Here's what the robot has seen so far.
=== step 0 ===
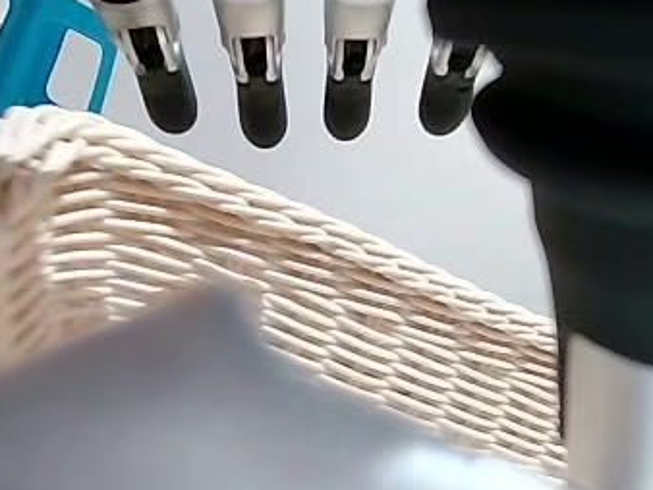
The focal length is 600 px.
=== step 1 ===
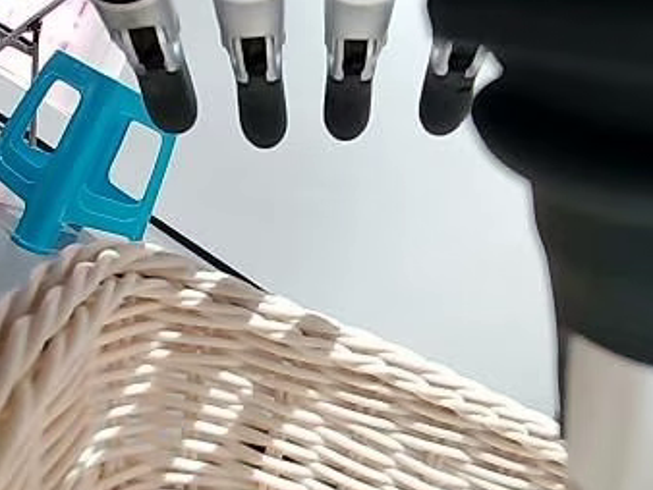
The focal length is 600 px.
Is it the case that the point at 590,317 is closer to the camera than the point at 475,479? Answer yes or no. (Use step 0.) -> yes
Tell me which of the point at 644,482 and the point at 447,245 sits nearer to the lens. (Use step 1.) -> the point at 644,482
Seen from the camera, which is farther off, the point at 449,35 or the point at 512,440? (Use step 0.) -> the point at 512,440
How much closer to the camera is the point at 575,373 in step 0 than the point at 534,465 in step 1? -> 0.141 m
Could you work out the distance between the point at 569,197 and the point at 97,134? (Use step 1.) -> approximately 1.254 m
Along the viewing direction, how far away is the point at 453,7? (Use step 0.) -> approximately 0.068 m
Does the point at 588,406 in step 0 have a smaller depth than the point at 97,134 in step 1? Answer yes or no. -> yes
